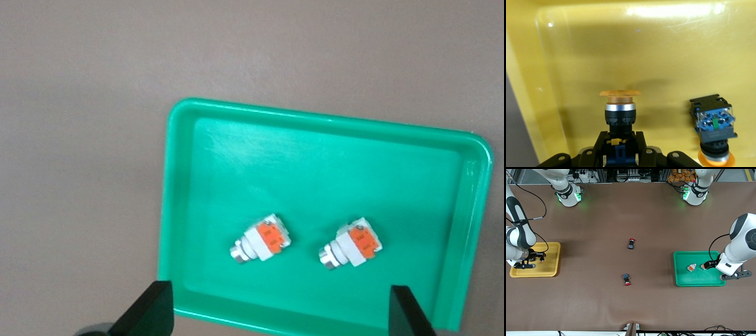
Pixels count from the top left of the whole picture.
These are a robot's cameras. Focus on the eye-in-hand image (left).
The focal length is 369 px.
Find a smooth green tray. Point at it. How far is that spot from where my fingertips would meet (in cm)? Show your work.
Where the fingertips would meet: at (281, 306), depth ≈ 16.4 cm
Smooth green tray: at (311, 143), depth ≈ 40.4 cm
Ahead = object depth - fingertip depth = 40.4 - 16.4 = 24.0 cm
Right of the fingertips ≈ 1.8 cm
Down from the fingertips ≈ -8.8 cm
Straight-line distance = √(ahead² + right² + down²) = √(24.0² + 1.8² + (-8.8)²) = 25.6 cm
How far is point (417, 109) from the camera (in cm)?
38.3
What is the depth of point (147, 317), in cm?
12.7
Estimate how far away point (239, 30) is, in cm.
39.6
